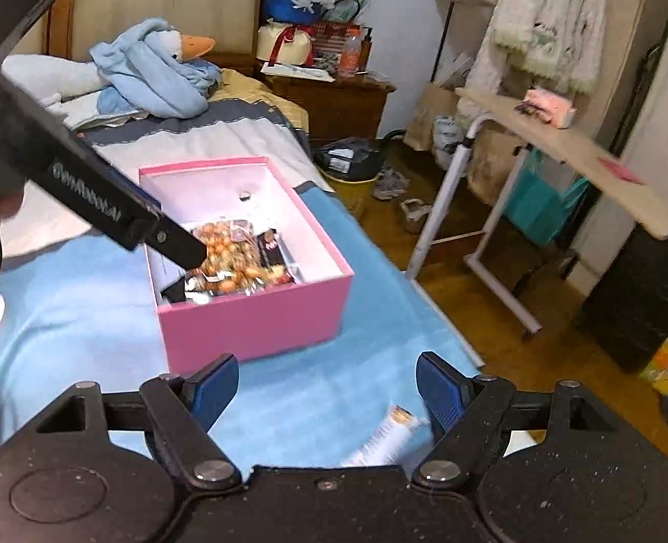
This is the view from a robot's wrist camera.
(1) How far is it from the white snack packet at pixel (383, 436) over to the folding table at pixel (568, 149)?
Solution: Approximately 28.8 inches.
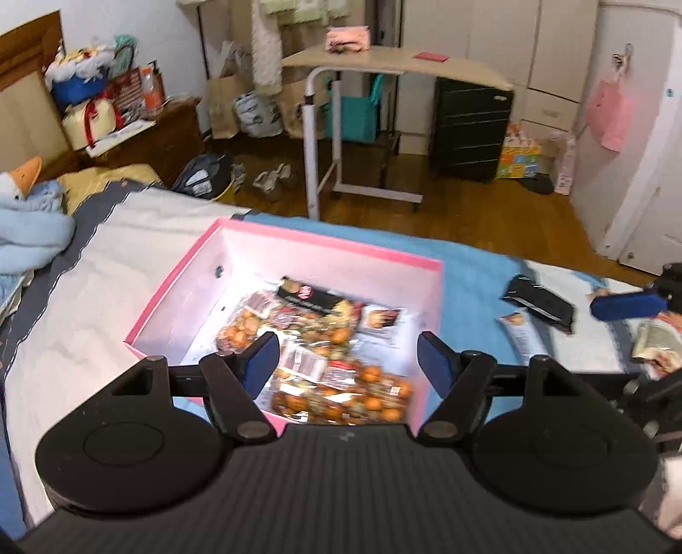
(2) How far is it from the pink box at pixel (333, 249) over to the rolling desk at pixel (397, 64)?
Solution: Approximately 23.4 inches.
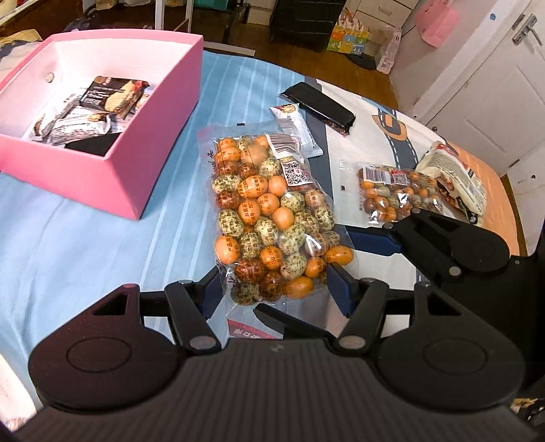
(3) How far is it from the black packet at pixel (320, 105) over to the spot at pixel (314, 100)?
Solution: Approximately 0.5 inches.
